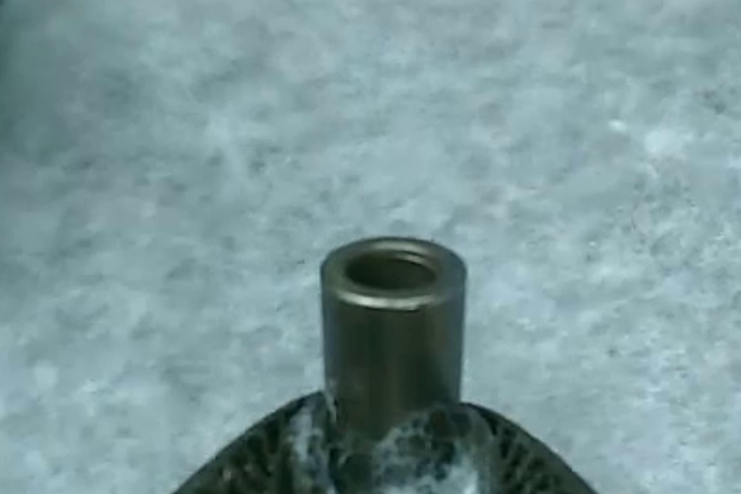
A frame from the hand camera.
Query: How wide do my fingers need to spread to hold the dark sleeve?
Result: The dark sleeve is approximately 18 mm in width.
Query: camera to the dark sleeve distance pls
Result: In this image, the depth of the dark sleeve is roughly 98 mm.
